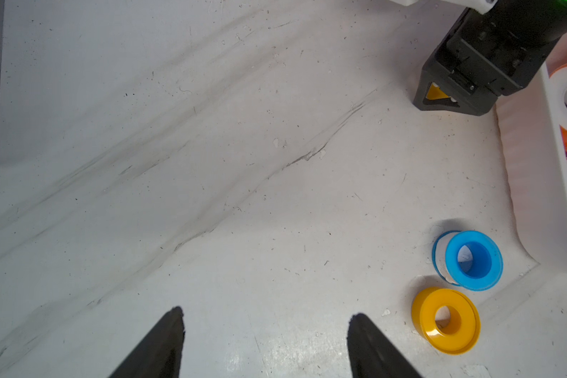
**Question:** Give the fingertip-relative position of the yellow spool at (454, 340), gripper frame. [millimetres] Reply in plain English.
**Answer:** The displacement from the fingertips to the yellow spool at (454, 340) in the end-effector frame is 172 millimeters right, 134 millimeters down and 81 millimeters forward.

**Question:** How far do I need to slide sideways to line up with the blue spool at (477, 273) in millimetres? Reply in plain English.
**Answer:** For the fingers to line up with the blue spool at (477, 273), the hand should shift 204 millimeters right.

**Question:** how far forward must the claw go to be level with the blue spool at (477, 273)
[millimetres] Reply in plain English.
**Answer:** Looking down the gripper's axis, the fingertips are behind the blue spool at (477, 273) by 117 millimeters.

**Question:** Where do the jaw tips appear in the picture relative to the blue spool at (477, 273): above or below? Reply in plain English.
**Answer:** In the picture, the jaw tips are below the blue spool at (477, 273).

